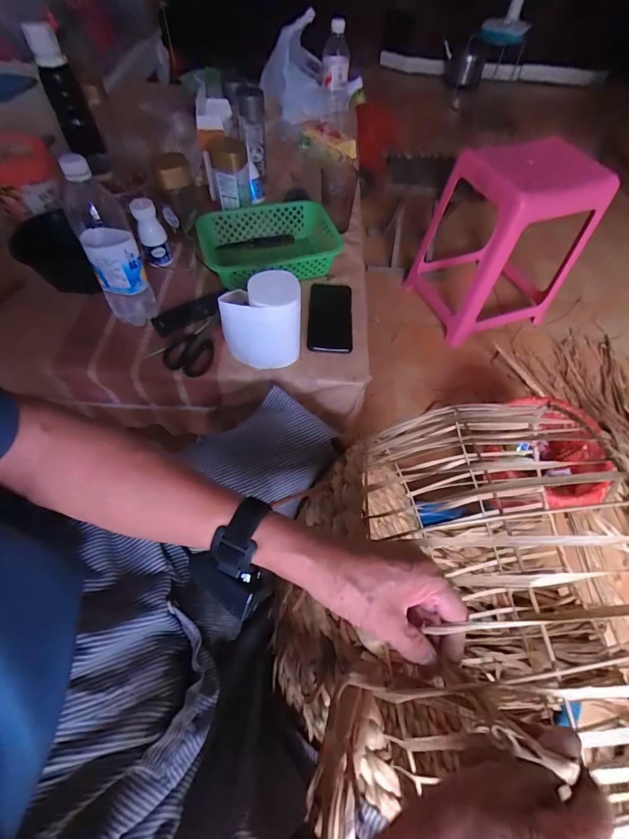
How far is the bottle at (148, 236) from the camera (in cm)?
68.6
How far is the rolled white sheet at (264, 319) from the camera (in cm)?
56.2
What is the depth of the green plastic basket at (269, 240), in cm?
72.7
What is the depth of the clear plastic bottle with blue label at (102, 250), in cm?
55.5
